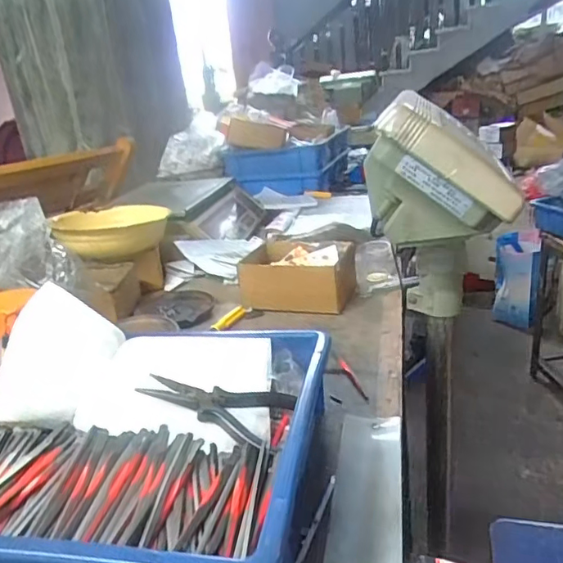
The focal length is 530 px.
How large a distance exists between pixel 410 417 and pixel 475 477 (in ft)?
0.675

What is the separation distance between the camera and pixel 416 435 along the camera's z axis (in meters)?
1.360

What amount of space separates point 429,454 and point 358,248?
2.367 ft

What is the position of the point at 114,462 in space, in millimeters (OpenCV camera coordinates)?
(-124, 134, 391)

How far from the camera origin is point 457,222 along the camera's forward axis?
514mm

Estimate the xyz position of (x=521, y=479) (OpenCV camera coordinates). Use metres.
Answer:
(0.569, 0.470, 1.255)

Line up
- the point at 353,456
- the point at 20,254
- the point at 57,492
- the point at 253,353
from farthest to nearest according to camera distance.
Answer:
the point at 20,254 > the point at 253,353 > the point at 353,456 > the point at 57,492

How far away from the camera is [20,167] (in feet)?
3.206

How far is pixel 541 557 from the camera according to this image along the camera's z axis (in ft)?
2.993

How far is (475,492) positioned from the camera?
4.049ft

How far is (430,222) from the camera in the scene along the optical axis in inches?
20.62

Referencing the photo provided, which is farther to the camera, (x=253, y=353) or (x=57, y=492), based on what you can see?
(x=253, y=353)

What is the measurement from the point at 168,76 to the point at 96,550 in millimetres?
1213

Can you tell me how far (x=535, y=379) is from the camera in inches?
63.22

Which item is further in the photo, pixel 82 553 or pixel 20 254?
pixel 20 254

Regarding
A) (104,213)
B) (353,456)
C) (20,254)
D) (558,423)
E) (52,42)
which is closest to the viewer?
(353,456)

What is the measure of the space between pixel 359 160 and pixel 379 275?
99.9 cm

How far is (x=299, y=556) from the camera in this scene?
0.366 m

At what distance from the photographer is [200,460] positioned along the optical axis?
0.392 m

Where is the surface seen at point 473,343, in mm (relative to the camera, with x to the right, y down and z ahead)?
(656, 211, 1809)

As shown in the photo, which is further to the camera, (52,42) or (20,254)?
(52,42)

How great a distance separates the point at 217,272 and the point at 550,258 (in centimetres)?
133.6

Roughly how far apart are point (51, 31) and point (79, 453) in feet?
3.680
